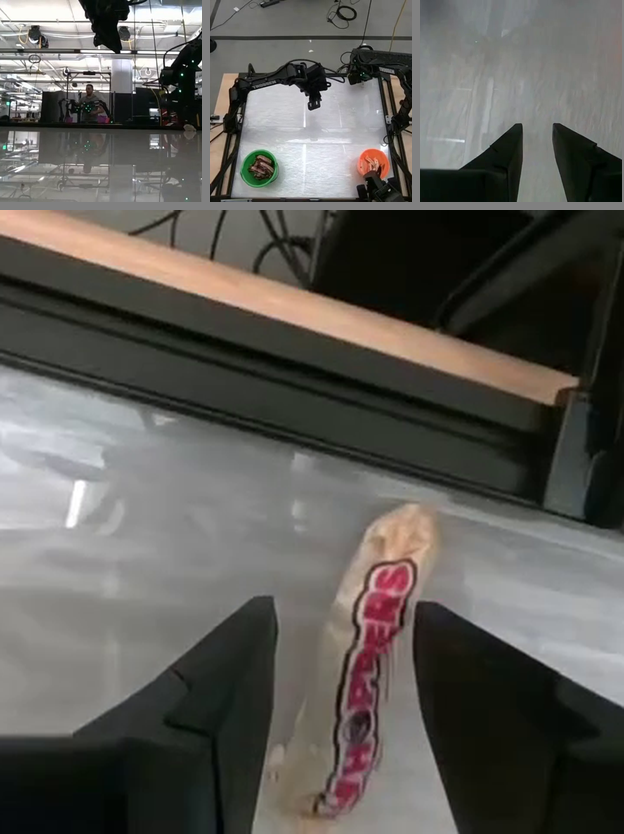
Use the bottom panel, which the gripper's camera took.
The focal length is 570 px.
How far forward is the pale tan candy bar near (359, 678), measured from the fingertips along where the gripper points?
around 0.3 inches

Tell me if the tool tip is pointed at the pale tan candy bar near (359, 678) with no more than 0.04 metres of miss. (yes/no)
yes

